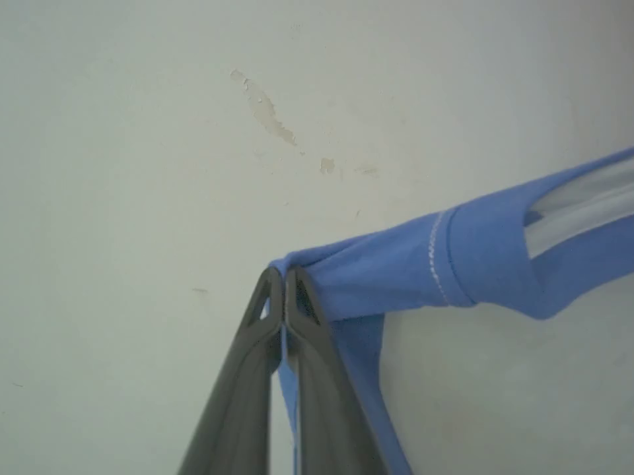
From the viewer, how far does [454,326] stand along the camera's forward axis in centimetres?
34.7

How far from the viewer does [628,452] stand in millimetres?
520

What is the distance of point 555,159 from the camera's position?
39.4cm

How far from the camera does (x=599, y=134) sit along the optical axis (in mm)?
405

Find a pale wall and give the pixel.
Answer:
[69,164]

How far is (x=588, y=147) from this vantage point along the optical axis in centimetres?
40.4

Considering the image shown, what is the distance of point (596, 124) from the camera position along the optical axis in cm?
39.7

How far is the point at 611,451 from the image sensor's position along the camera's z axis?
0.504 m
